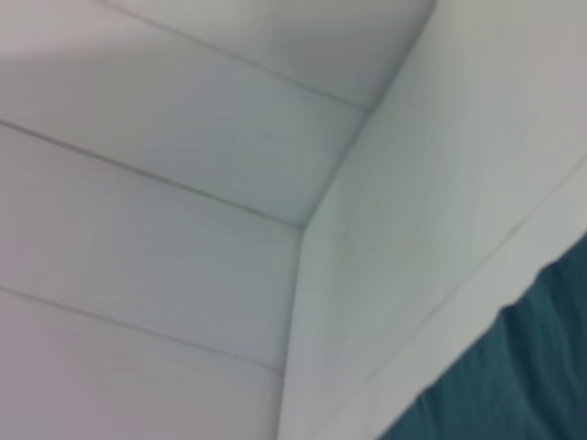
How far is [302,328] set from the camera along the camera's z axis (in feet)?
3.768

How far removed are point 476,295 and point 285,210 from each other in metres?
0.884

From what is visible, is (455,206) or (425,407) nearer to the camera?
(425,407)

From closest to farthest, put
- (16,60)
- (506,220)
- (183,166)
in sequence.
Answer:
(506,220)
(16,60)
(183,166)

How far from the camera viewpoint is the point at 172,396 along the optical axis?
3.516ft

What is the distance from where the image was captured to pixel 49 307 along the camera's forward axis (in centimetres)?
109.9

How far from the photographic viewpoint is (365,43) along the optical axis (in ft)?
3.361

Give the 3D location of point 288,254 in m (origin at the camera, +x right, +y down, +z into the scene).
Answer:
(-0.026, 0.079, 1.366)

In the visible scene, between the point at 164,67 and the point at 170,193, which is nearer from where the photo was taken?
the point at 164,67

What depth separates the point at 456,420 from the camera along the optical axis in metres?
0.500

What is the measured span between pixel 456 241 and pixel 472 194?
0.054 meters

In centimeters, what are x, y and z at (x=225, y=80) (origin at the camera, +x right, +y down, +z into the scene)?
(-15.0, -28.8, 113.0)

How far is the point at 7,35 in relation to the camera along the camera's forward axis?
3.694 feet

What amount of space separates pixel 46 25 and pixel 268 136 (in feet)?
1.591

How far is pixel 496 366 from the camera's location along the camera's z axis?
0.467 metres

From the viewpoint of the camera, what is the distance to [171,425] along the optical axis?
3.410 ft

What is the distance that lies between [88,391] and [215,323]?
281mm

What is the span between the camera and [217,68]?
3.643ft

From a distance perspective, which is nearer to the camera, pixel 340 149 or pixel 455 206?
pixel 455 206

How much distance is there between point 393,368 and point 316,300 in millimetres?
449

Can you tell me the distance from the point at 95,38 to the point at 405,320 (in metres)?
0.834

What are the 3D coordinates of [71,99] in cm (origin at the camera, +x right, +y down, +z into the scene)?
(-49.6, -26.9, 122.5)

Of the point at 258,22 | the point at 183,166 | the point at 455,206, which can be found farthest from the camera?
the point at 183,166
